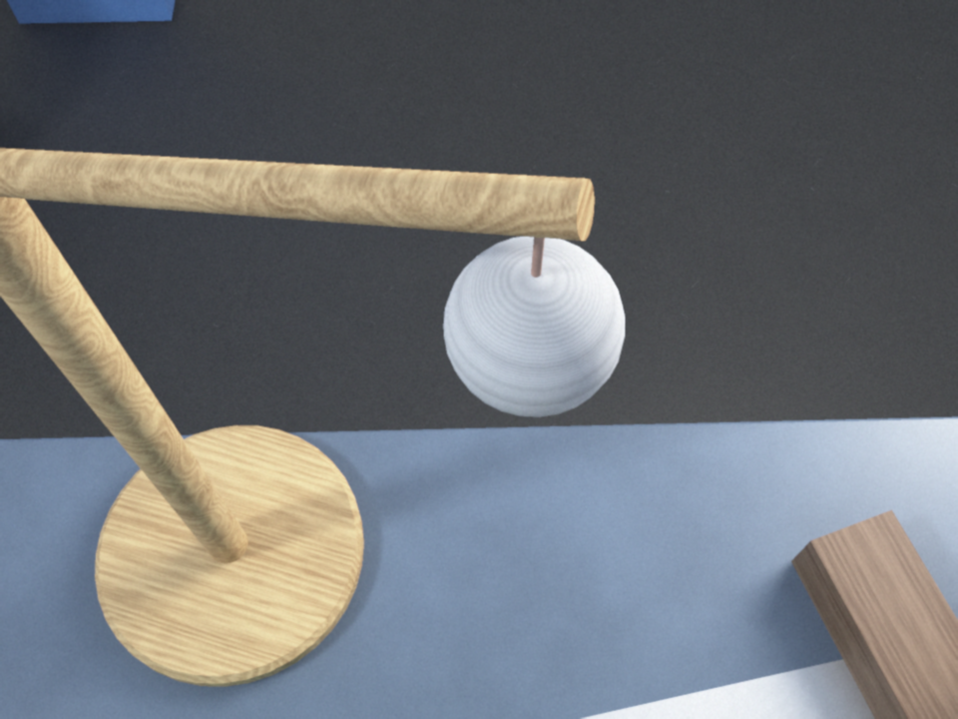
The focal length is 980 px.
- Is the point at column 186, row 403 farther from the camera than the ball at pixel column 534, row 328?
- yes
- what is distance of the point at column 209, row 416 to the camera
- 141.9 cm
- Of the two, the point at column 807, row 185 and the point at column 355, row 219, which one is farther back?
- the point at column 807, row 185
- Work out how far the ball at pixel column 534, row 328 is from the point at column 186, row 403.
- 131.1 cm
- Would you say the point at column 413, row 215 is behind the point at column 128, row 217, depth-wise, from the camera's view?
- no
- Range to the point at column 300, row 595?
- 47.2 cm
